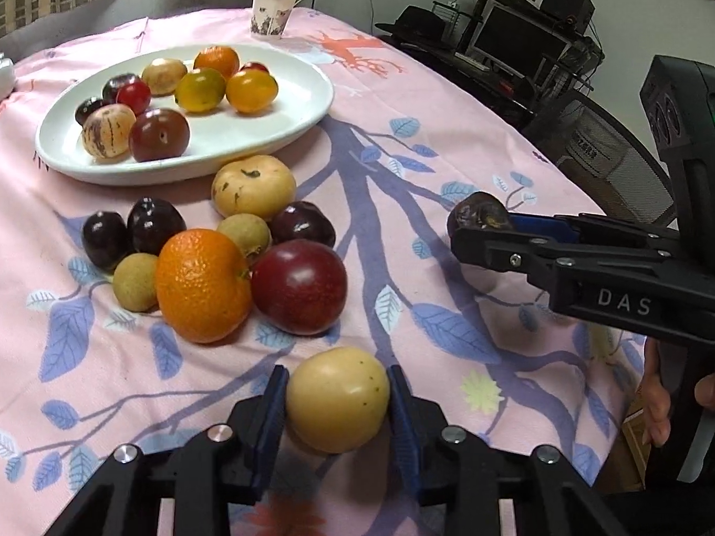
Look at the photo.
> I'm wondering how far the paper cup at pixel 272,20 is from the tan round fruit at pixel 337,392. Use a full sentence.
Going straight from the tan round fruit at pixel 337,392 to the paper cup at pixel 272,20 covers 0.529 m.
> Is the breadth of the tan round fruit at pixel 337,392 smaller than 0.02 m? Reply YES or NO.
NO
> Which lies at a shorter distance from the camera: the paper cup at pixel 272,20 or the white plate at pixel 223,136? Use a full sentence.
Looking at the paper cup at pixel 272,20 and the white plate at pixel 223,136, what sits nearer the lens is the white plate.
